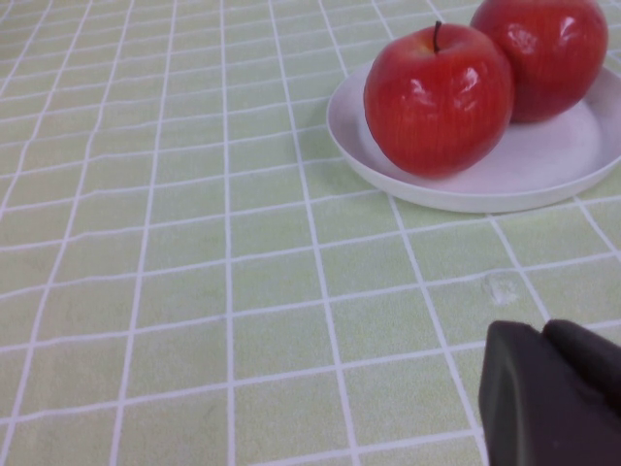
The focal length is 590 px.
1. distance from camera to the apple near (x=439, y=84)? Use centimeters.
29.9 cm
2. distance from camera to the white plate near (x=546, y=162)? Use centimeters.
35.1 cm
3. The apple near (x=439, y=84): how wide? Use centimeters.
8.0 cm
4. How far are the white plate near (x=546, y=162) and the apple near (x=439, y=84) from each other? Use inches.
3.8 in
